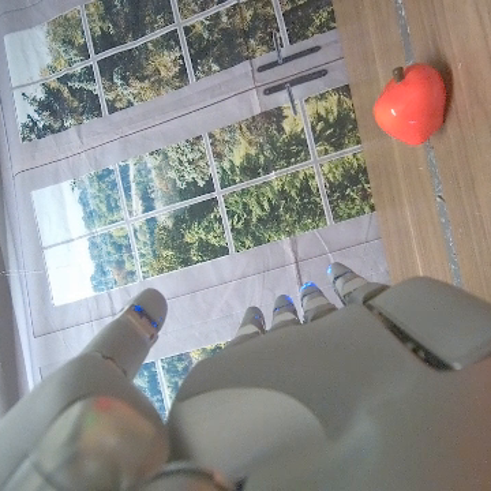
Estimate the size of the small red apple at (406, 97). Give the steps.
True size ≈ 5.5 cm
Edges: (386, 86), (443, 119)
Size in the image = sqrt((443 - 386)^2 + (119 - 86)^2) = 66 px
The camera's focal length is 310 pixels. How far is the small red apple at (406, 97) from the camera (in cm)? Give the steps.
Depth = focal length * true size / size in the image = 310 * 5.5 / 66 = 25.8 cm
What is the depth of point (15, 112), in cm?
66.2
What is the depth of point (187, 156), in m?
0.612
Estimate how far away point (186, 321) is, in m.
0.603
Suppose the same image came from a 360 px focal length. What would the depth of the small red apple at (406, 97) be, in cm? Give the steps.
Depth = focal length * true size / size in the image = 360 * 5.5 / 66 = 30.0 cm
